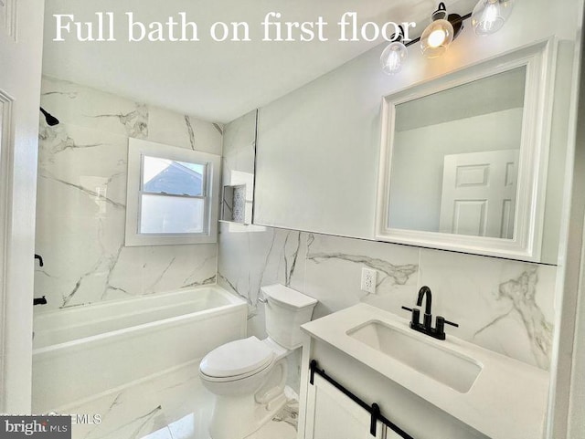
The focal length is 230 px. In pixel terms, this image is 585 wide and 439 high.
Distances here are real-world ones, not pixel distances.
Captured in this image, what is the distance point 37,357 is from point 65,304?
0.65m

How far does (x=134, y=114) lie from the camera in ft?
7.39

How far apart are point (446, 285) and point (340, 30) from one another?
1.40 m

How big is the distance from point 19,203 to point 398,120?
1.50m

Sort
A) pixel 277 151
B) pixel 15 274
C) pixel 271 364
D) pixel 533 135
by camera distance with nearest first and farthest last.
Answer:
pixel 15 274
pixel 533 135
pixel 271 364
pixel 277 151

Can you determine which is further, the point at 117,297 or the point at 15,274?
the point at 117,297

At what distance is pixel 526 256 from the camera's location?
32.8 inches

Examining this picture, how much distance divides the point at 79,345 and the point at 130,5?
207 cm

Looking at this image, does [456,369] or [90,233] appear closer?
[456,369]

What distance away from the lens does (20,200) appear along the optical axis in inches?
24.8

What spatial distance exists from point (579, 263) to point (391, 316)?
1.05m

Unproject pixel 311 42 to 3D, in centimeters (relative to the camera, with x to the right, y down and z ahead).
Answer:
(11, -101, 132)

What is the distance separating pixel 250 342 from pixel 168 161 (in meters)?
2.02

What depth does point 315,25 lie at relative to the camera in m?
1.22

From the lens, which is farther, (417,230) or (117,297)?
(117,297)

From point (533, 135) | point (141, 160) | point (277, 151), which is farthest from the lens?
point (141, 160)

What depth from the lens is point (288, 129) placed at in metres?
1.84

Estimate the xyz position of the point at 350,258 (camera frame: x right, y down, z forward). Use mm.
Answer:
(374, 253, 1494)

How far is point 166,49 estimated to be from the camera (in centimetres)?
144

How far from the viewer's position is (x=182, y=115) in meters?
2.52

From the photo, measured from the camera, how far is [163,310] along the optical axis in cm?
242

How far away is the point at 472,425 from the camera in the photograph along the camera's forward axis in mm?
627

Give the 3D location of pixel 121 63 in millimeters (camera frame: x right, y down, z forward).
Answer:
(-1189, -1084, 1608)
